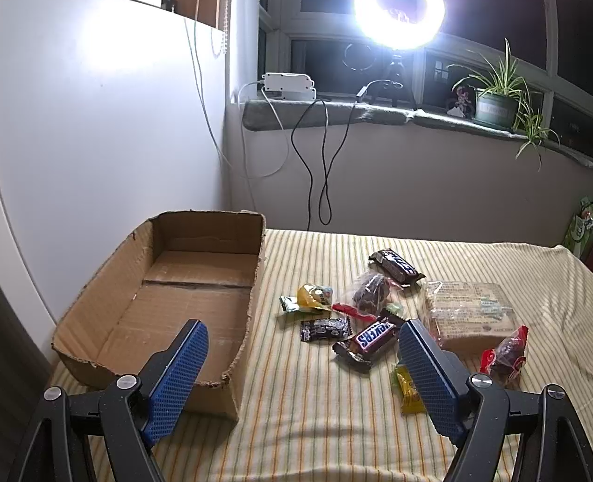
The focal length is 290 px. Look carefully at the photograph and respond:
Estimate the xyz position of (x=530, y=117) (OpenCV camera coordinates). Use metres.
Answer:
(0.584, -0.317, 0.495)

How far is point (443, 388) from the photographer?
0.224 ft

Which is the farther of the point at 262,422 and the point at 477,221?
the point at 477,221

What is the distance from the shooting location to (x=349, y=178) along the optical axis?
72.3 centimetres

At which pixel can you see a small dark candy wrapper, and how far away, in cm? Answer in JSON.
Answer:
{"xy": [326, 330], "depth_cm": 27.4}

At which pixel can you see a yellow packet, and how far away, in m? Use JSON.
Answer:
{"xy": [409, 395], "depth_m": 0.198}

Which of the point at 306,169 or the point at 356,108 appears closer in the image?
the point at 356,108

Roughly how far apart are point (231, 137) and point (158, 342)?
587 millimetres

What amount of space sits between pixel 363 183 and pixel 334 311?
48.8 cm

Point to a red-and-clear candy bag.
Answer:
[508, 353]

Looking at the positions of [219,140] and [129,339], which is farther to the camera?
[219,140]

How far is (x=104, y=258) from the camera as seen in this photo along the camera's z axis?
0.312m

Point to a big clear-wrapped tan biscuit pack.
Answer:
[473,316]

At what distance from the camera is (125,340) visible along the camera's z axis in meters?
0.247

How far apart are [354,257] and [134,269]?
296 mm

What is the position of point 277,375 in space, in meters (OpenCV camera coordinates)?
(-0.017, 0.118, 0.233)

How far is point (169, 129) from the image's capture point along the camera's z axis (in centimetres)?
44.0

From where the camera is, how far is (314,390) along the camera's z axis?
22.0cm

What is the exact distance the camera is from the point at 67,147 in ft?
0.737

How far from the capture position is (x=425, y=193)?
714 mm

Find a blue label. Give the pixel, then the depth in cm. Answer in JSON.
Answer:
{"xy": [396, 266], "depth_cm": 35.3}

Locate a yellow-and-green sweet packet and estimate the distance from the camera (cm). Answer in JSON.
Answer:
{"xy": [310, 299], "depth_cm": 30.0}

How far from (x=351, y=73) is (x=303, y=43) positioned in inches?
11.44
